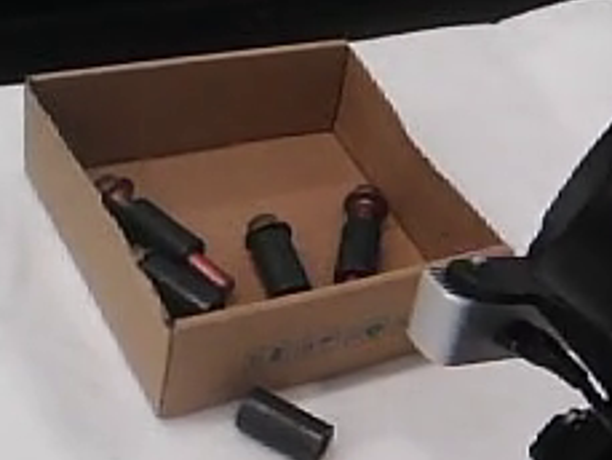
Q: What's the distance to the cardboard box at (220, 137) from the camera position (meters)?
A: 0.599
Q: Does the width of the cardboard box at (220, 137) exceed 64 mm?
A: Yep.
